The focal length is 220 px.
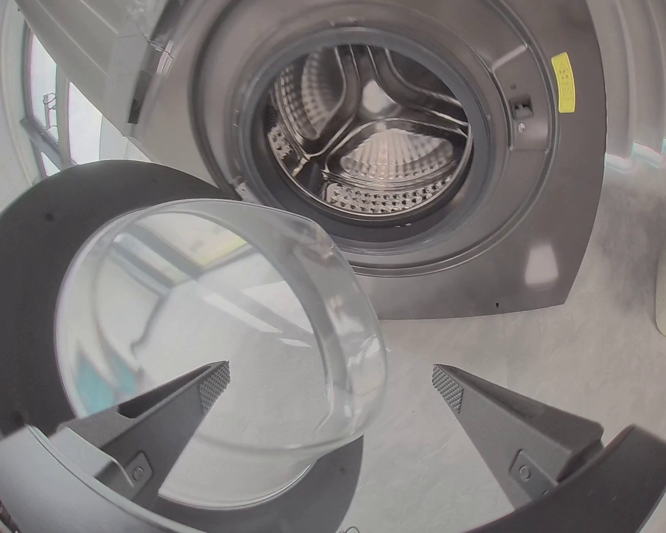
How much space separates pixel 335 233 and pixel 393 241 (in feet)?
0.338

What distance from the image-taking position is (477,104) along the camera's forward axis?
0.148 meters

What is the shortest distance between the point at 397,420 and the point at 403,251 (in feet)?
1.366

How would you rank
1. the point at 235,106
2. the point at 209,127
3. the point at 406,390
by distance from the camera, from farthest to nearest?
the point at 406,390 > the point at 209,127 > the point at 235,106

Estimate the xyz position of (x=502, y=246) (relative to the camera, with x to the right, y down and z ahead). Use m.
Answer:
(0.246, -0.027, 0.269)

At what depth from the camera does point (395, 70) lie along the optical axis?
33.3 cm

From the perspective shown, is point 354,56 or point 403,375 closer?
point 354,56

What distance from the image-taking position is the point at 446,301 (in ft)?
1.448

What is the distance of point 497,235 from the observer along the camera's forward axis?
260 mm

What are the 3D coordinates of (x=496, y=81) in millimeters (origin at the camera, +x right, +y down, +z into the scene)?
(144, -160, 125)

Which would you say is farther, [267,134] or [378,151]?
[378,151]

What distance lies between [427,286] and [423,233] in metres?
0.143

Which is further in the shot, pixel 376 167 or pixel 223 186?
pixel 376 167

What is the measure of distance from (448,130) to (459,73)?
33.8cm

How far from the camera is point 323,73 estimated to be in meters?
0.379

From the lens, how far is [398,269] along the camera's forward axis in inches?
15.57

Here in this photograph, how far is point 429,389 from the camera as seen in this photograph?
0.458 metres

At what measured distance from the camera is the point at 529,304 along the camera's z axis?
0.370 m

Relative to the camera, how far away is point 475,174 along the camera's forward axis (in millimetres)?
206

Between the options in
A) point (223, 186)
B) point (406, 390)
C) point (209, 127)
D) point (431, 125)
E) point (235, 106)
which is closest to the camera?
point (235, 106)

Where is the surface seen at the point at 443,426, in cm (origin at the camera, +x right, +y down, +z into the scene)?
(24.1, 35.4, 39.0)

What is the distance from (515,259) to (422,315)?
29.1 centimetres

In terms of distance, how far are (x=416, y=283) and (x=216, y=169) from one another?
0.405 metres
